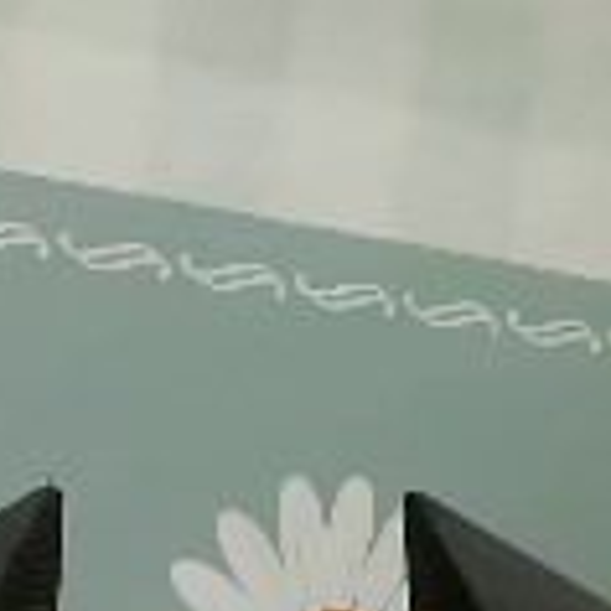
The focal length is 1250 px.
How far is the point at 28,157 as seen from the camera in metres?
0.34

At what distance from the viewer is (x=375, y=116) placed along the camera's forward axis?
1.226ft

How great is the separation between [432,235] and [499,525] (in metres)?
0.09

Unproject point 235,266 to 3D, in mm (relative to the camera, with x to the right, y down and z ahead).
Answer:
(-20, -11, 361)

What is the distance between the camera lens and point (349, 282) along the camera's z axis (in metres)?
0.37

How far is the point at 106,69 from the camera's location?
351 mm

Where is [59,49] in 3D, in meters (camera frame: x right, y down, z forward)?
(-0.069, -0.072, 0.348)

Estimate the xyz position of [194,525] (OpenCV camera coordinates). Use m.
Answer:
(-0.032, 0.063, 0.356)

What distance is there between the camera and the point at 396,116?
375 millimetres

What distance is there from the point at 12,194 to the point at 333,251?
0.09 m

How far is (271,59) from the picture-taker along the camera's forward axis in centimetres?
36.5

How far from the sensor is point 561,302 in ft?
1.28

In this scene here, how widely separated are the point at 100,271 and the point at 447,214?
0.349 feet

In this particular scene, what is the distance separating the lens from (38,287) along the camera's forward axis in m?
0.34

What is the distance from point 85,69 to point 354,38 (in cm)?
8.0

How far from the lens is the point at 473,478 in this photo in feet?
1.25

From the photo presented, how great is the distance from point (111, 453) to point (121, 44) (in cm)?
11.6

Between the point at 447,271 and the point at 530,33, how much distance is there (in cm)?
7.8
